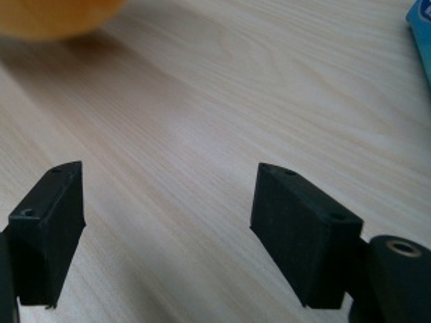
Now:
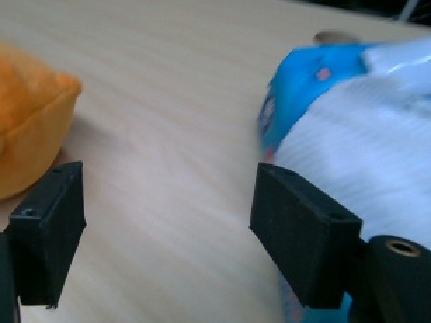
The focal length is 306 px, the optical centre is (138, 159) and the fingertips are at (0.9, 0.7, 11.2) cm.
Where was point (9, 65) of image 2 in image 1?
out of view
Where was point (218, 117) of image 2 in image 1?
[343, 17]
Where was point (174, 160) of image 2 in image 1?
[286, 67]
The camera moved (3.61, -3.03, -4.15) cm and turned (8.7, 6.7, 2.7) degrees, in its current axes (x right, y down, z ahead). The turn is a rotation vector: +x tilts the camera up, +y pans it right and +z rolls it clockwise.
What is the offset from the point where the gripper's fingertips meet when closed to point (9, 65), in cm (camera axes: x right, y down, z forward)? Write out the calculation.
In image 1: out of view, so can't triangulate
Depth by eye ≈ 17.8 cm
Right of the camera = (x - centre x) · depth / focal length = (9 - 138) · 17.8 / 306 = -7.5 cm
Down from the camera = (y - centre y) · depth / focal length = (65 - 159) · 17.8 / 306 = -5.5 cm
Offset = (right, down, depth) - fingertips = (-7.5, -5.5, 17.8) - (0.9, 0.7, 11.2) = (-8.4, -6.2, 6.6) cm
Is that point where the fingertips would close? no
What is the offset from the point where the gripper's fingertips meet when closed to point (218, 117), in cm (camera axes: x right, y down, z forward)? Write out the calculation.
In image 1: (343, 17)
Lens distortion: small
Corrected for the turn = (343, 17) rotated by (-8.7, -6.7, -2.7) degrees = (280, 70)
Parallax in x = 280 - 218 = 62 px
Pixels from centre = 280 - 138 = 142 px
Depth = (focal length · move right - pixels from centre · move ahead) / parallax = (306 · 3.61 - 142 · (-4.15)) / 62 = (1104.66 - (-589.3)) / 62 = 1693.96 / 62 = 27.3 cm
Right of the camera = (x - centre x) · depth / focal length = (218 - 138) · 27.3 / 306 = 7.1 cm
Down from the camera = (y - centre y) · depth / focal length = (117 - 159) · 27.3 / 306 = -3.7 cm
Offset = (right, down, depth) - fingertips = (7.1, -3.7, 27.3) - (0.9, 0.7, 11.2) = (6.2, -4.4, 16.1) cm
Is that point where the fingertips would close? no
